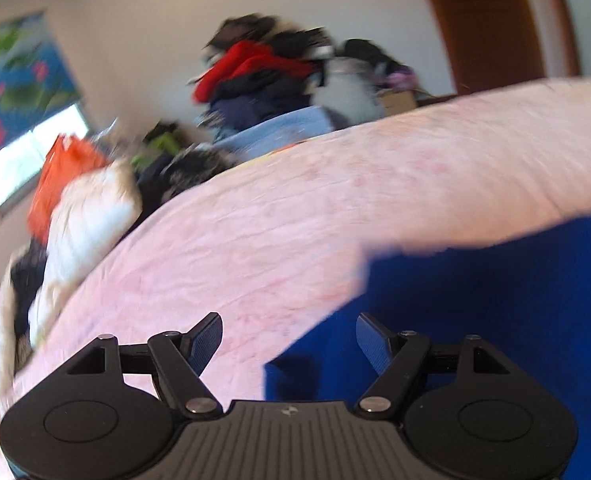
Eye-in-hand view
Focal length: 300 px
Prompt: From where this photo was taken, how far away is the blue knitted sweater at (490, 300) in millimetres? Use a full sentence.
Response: The camera is separated from the blue knitted sweater at (490, 300) by 166 mm.

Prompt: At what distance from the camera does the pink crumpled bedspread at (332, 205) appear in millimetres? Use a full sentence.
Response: The estimated depth of the pink crumpled bedspread at (332, 205) from the camera is 343 mm.

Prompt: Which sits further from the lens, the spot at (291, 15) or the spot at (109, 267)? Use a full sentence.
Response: In terms of distance to the camera, between the spot at (109, 267) and the spot at (291, 15) the larger belongs to the spot at (291, 15).

